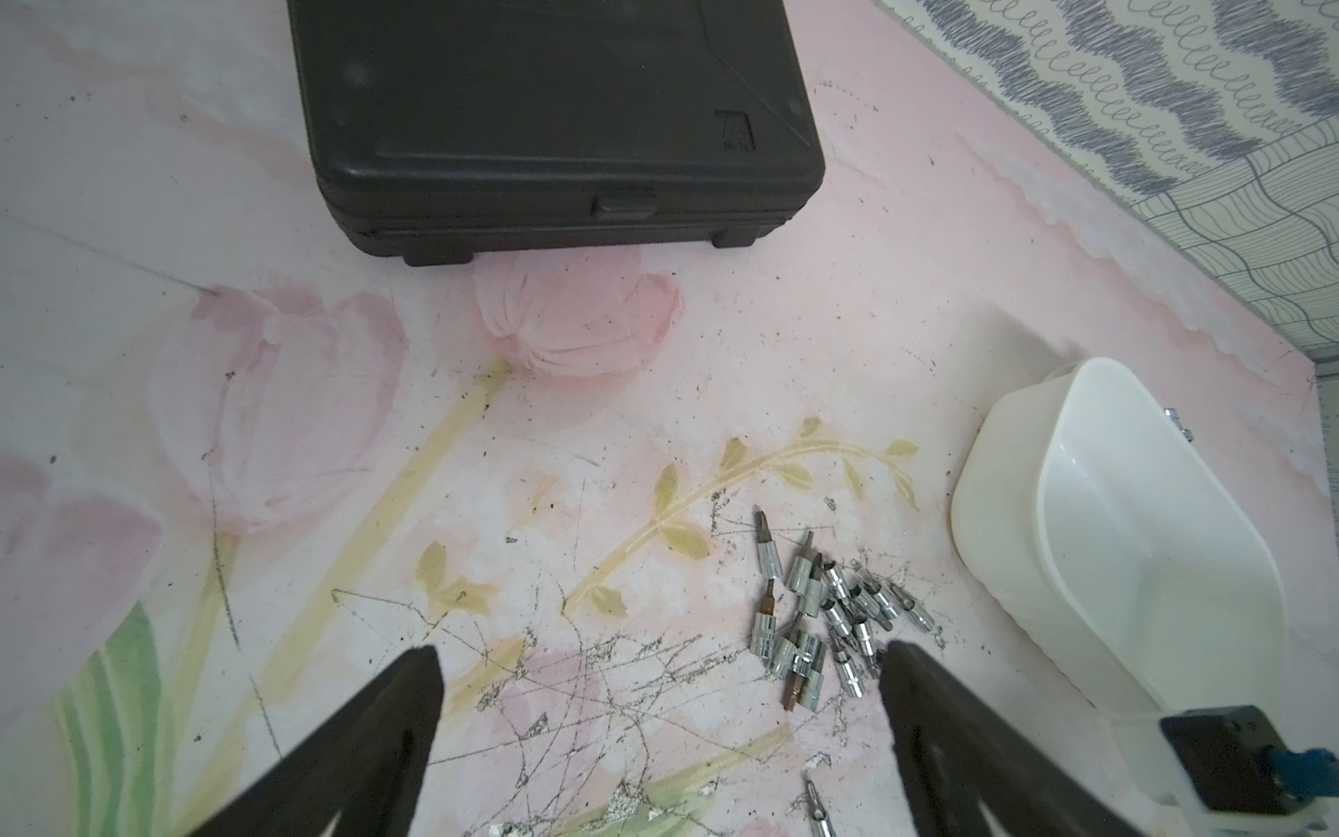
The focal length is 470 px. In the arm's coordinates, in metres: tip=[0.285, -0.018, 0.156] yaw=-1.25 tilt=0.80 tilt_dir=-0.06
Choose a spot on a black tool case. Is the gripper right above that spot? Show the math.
Black tool case: pixel (509, 123)
Going straight down, the gripper lands at: (557, 599)
Offset right in the picture ≈ -0.039 m
Offset up in the picture ≈ 0.171 m
Picture right, in the arm's axes = (cos(yaw), sin(yaw)) = (cos(-1.25), sin(-1.25)) = (0.315, -0.949)
Picture up, in the arm's axes = (-sin(yaw), cos(yaw)) = (0.949, 0.315)
Move = offset right × picture right + offset up × picture up = -0.039 × (0.315, -0.949) + 0.171 × (0.949, 0.315) = (0.150, 0.091) m
Target = tip + move = (0.285, -0.018) + (0.150, 0.091) = (0.435, 0.073) m
Length of the move = √(0.150² + 0.091²) = 0.175 m
Lined up (within 0.02 m)? 0.175 ≥ 0.02, so no
